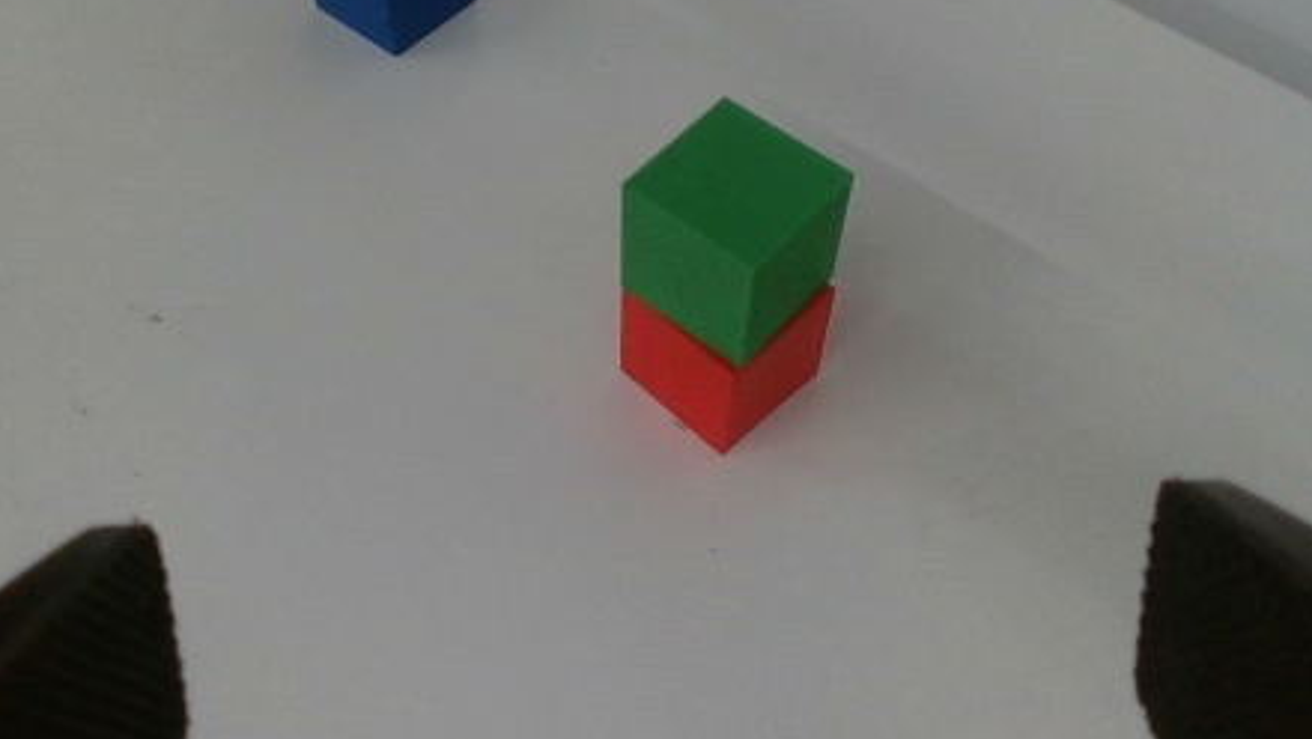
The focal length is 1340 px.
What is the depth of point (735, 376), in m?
0.414
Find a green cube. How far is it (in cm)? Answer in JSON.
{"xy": [740, 198], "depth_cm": 38.5}
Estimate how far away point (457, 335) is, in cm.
47.7
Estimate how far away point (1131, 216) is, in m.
0.516
